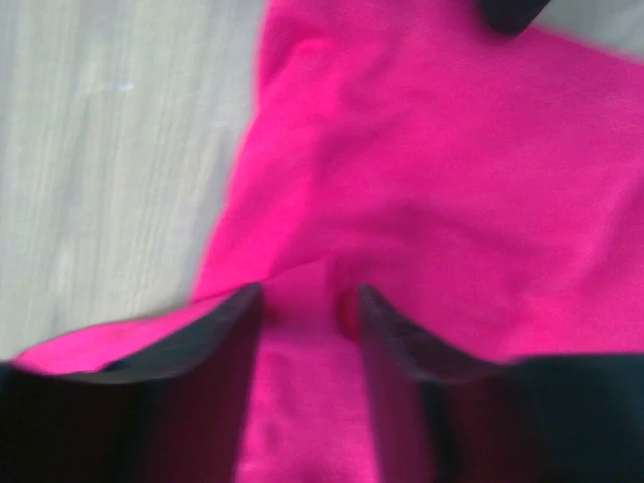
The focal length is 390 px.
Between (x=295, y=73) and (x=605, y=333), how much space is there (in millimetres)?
156

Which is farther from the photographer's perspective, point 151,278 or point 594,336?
point 151,278

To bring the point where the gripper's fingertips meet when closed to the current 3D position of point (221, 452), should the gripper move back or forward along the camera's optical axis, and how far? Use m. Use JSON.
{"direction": "back", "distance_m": 0.070}

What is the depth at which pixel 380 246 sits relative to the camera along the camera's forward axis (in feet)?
0.526

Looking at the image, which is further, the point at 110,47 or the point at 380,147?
the point at 110,47

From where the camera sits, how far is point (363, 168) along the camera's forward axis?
0.157m

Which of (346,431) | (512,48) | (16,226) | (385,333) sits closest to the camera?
(385,333)

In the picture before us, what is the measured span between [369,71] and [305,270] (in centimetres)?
8.2

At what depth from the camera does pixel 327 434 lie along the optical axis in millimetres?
182

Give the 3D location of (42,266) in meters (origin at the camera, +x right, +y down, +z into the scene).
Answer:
(-0.151, 0.010, 0.209)

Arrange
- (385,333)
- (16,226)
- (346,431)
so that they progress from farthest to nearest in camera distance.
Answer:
(16,226), (346,431), (385,333)

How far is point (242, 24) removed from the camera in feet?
0.539

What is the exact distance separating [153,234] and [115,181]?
0.032 metres

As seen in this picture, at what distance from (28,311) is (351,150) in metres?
0.200

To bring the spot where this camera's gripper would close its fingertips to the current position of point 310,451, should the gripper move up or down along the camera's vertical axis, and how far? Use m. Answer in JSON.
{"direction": "down", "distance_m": 0.079}

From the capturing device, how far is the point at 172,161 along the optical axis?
7.16 inches

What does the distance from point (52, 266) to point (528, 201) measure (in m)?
0.231

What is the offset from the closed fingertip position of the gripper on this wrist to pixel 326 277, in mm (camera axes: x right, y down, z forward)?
(7, -4, 8)

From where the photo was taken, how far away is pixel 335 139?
0.516 ft

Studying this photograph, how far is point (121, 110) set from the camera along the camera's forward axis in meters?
0.183

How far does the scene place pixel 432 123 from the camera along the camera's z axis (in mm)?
150

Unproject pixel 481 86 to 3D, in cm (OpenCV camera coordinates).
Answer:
(5.8, -5.9, 14.4)

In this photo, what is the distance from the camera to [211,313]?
0.108 metres

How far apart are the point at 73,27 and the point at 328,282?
167 millimetres

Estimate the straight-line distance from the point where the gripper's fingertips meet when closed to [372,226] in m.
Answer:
0.036

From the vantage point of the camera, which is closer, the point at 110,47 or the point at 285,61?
the point at 285,61

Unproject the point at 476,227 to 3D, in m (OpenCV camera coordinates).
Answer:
(0.058, -0.007, 0.151)
